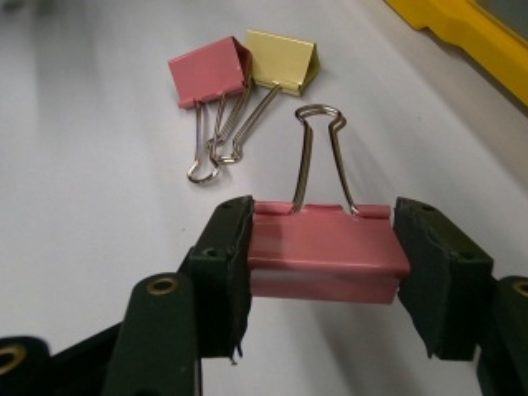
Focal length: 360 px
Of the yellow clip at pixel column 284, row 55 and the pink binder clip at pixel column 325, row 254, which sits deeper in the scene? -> the yellow clip
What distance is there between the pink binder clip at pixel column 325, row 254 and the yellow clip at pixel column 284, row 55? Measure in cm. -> 13.7 cm
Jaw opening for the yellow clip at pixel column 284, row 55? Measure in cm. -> 2.4 cm
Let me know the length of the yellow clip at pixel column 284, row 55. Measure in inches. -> 1.4 in
